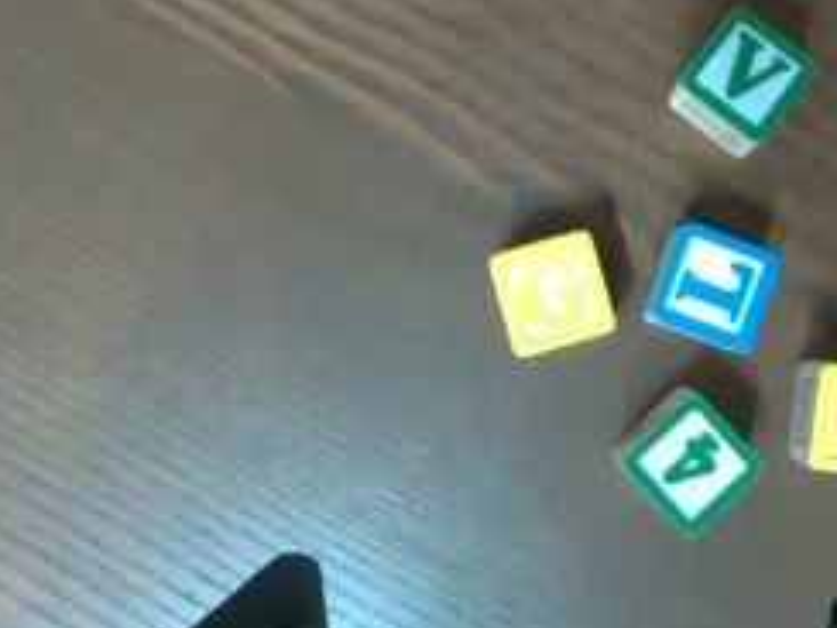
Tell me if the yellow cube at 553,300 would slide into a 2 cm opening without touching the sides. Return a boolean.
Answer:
False
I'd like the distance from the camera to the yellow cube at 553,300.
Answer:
About 31.9 cm
